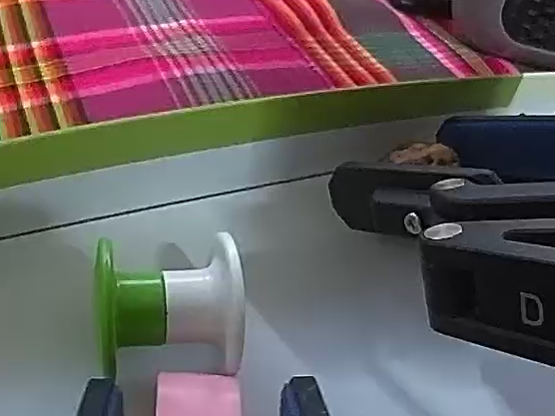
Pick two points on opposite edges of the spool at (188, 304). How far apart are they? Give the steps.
True size ≈ 3.1 cm
Edges: (95, 308), (244, 303)
Size in the image = √((244 - 95)² + (308 - 303)²) = 149 px
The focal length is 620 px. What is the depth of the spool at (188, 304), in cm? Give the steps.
Distance from the camera = focal length · true size / size in the image = 620 · 3.1 / 149 = 12.9 cm
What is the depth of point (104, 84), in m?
0.215
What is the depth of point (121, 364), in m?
0.147
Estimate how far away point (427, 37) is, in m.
0.270
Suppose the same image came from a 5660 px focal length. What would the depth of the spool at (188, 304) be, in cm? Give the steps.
Distance from the camera = focal length · true size / size in the image = 5660 · 3.1 / 149 = 117.8 cm
